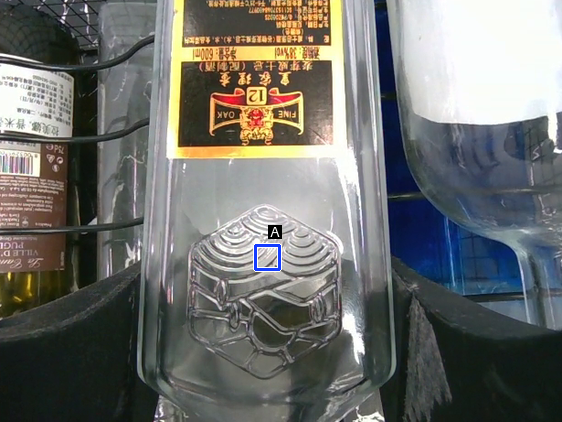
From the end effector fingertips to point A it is 2.1 inches.
